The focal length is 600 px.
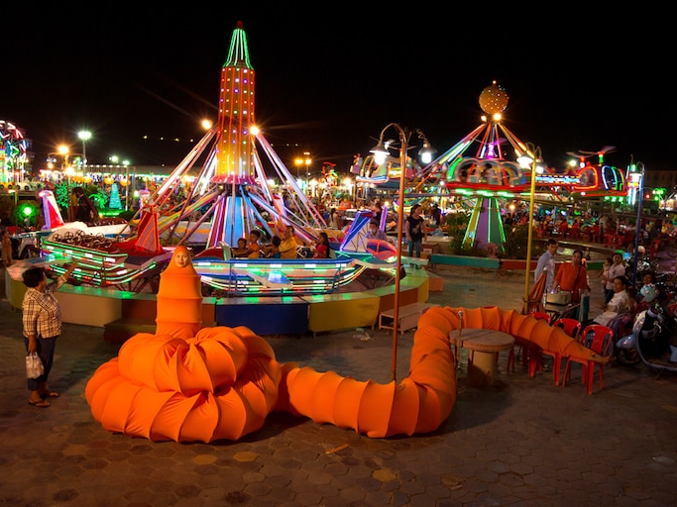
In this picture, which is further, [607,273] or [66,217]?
[66,217]

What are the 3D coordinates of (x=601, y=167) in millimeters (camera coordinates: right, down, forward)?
(7767, -2536, 17402)

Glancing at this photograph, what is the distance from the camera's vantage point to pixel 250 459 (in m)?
4.98

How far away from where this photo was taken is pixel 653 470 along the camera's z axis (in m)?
4.92

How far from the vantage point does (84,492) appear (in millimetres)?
4379

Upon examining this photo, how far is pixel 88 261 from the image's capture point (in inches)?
412

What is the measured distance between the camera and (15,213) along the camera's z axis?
2121 centimetres

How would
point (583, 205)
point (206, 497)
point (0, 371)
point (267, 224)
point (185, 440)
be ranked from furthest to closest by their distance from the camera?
1. point (583, 205)
2. point (267, 224)
3. point (0, 371)
4. point (185, 440)
5. point (206, 497)

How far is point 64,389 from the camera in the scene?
21.6 feet

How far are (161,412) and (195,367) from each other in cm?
49

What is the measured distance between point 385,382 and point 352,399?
1694 mm

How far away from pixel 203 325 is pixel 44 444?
3.28 meters

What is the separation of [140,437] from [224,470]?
1012 millimetres

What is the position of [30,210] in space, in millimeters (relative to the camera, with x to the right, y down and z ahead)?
(-10445, -1459, 20883)

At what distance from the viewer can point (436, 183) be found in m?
19.3

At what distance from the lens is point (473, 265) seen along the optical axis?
17.9 metres

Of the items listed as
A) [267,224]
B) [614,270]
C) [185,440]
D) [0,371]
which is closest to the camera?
[185,440]

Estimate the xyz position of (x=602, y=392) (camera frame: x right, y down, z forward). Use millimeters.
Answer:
(3100, 1637, 6887)

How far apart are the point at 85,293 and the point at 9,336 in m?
1.17

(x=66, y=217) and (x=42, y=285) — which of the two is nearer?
(x=42, y=285)

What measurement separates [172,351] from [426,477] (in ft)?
7.84

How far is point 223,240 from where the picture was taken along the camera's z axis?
15088 mm

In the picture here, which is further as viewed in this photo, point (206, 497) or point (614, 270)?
point (614, 270)
